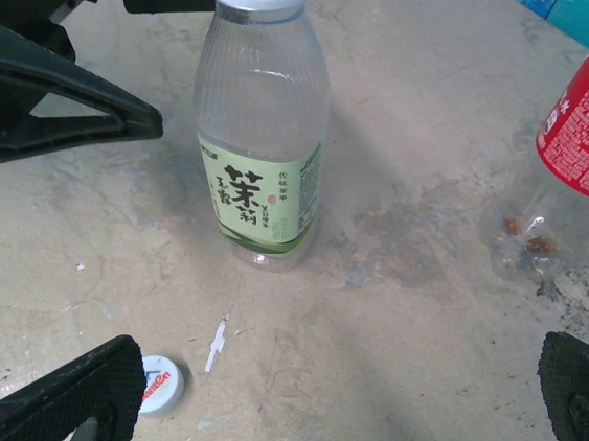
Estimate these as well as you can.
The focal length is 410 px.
What is the depth of the printed white cap at pixel [163, 390] relative to the plain white cap at pixel [249, 3], as seen from the camera: farther or closer? farther
For the printed white cap at pixel [163, 390] to end up horizontally centred in the image, which way sideways does it need to move? right
In the photo, does the printed white cap at pixel [163, 390] lie right or left of the bottle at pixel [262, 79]? left
In which horizontal direction in the image must the plain white cap at pixel [249, 3] be moved to line up with the gripper? right
Should the gripper go up or down in the frame to approach the bottle? up
Does forward motion of 4.5 cm put the gripper's fingertips on the near side of the point level with the bottle? (yes/no) yes
